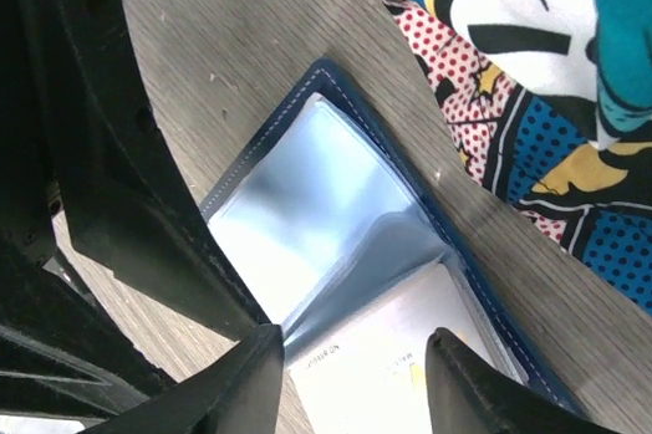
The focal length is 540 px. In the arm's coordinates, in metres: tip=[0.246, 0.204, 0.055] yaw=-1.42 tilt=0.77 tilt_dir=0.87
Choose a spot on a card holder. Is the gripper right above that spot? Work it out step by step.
Card holder: pixel (370, 197)
Spot straight below the gripper: (411, 298)
Error right in the image ≈ -0.016 m
Error up in the image ≈ 0.033 m
Image right, in the arm's axes = (cos(yaw), sin(yaw)) = (cos(-1.42), sin(-1.42)) = (0.150, -0.989)
Image up, in the arm's axes = (-sin(yaw), cos(yaw)) = (0.989, 0.150)
Move = error right * image right + error up * image up = -0.016 * (0.150, -0.989) + 0.033 * (0.989, 0.150) = (0.030, 0.021) m
Goal = tip + move = (0.246, 0.204) + (0.030, 0.021) = (0.276, 0.225) m
Distance to move = sqrt(0.030^2 + 0.021^2) = 0.037 m
Lined up (within 0.02 m)? 0.037 >= 0.02, so no
